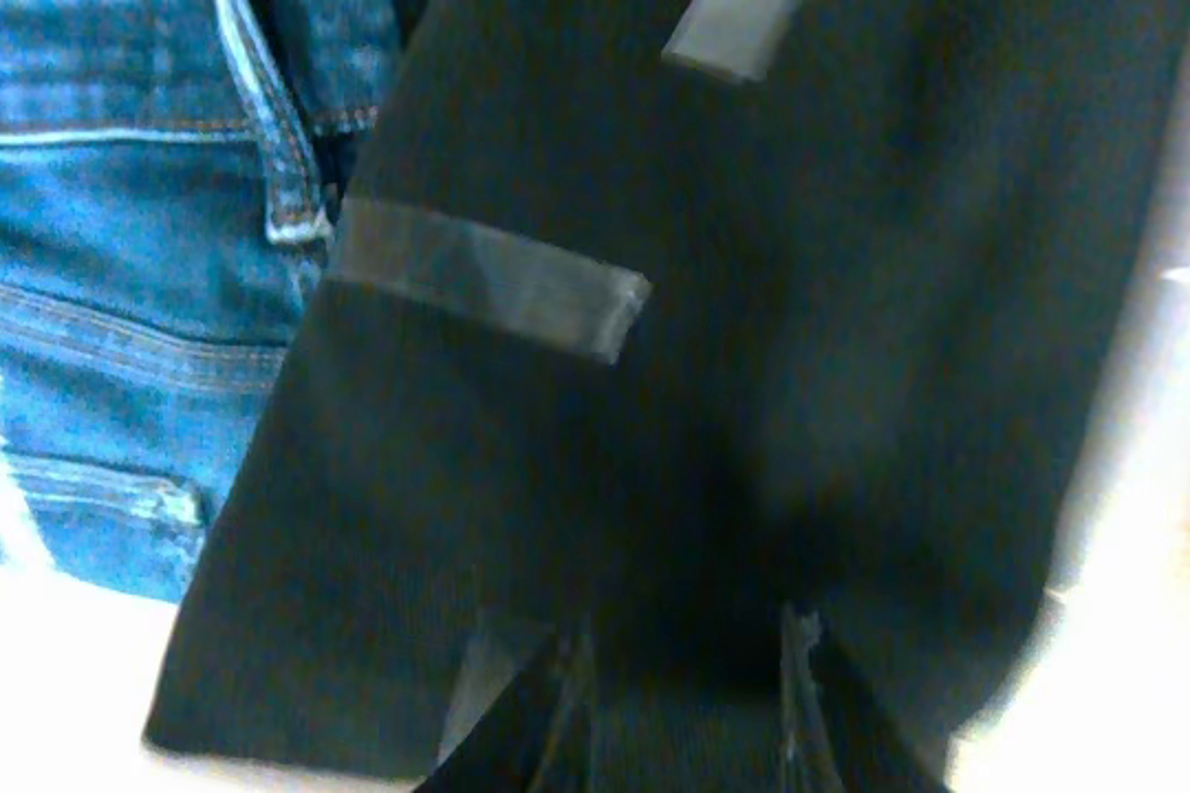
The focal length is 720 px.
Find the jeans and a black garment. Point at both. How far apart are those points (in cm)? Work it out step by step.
Jeans: at (164, 117), depth ≈ 14.4 cm
Black garment: at (869, 210), depth ≈ 10.5 cm
Gap across the image ≈ 13.5 cm
Depth gap = 14.4 - 10.5 = 3.9 cm
Total distance = √(gap across the image² + depth gap²) = √(13.5² + 3.9²) = 14.1 cm
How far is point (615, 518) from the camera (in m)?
0.106
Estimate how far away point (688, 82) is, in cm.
10.4
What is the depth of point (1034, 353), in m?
0.110
